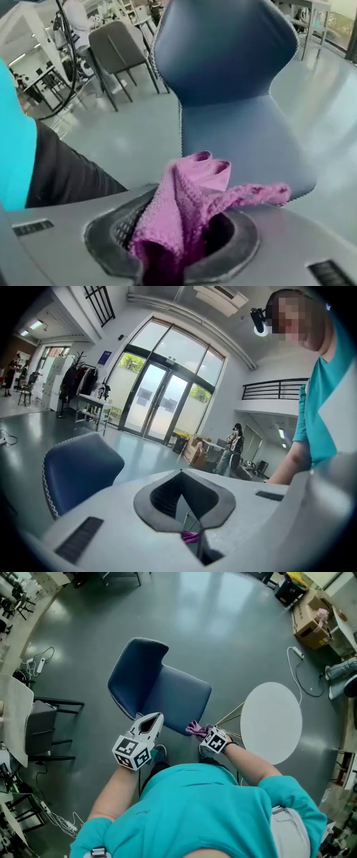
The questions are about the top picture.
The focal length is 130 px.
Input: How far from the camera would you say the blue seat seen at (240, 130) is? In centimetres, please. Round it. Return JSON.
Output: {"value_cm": 40}
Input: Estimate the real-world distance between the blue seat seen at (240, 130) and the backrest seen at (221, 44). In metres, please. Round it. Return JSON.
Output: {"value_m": 0.28}
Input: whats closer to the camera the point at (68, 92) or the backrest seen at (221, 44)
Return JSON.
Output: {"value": "backrest seen at (221, 44)"}
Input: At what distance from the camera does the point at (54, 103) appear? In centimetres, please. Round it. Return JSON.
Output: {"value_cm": 213}
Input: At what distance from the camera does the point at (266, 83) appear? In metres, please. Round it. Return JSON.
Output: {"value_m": 0.40}
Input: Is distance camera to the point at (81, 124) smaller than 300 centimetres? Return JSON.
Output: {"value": true}
